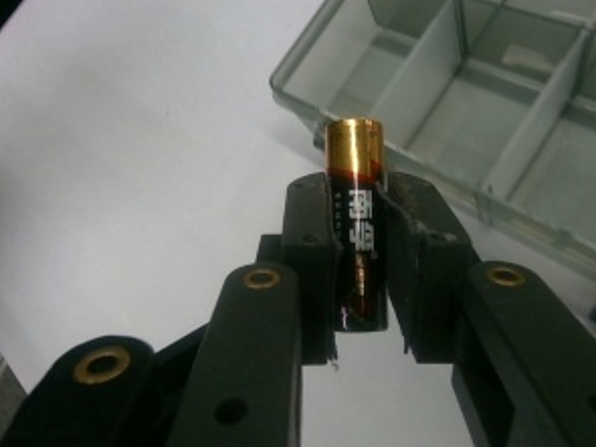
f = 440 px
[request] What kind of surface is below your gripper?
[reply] Below my gripper is a plain white or pale grey surface.
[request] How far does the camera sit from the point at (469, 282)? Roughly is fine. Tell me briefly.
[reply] Close to 7 cm.
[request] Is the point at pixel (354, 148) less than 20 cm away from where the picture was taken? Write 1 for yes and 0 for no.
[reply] 1
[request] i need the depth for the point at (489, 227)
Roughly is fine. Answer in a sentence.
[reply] Its depth is about 17 cm.
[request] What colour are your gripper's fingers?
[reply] My gripper's fingers are black, with small brass-coloured rings at the joints.
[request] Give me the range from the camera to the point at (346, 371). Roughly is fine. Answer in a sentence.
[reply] It's about 18 cm away.
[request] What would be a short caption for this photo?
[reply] Gripper holding a battery
